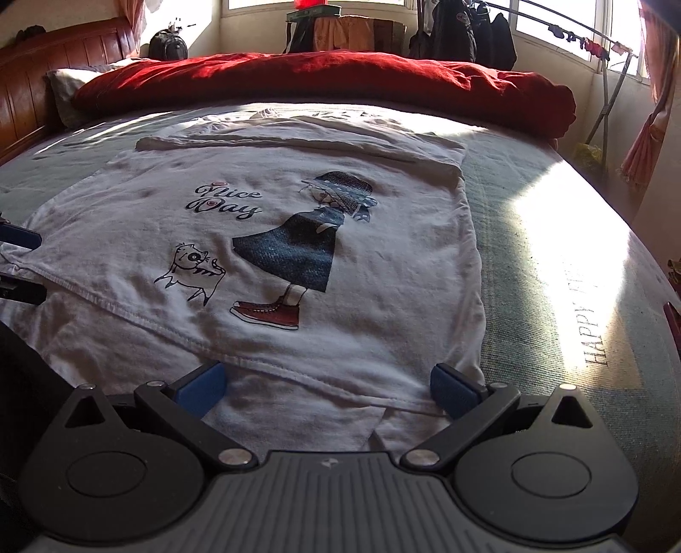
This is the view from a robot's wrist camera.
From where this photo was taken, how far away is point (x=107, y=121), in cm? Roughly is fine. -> 74 cm.
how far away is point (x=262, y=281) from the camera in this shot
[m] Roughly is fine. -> 0.18 m.
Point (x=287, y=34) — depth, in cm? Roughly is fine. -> 158 cm.
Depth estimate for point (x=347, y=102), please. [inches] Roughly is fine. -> 25 in.
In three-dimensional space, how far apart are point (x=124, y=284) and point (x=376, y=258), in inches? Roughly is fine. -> 7 in.
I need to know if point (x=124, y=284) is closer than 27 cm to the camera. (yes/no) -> Yes.
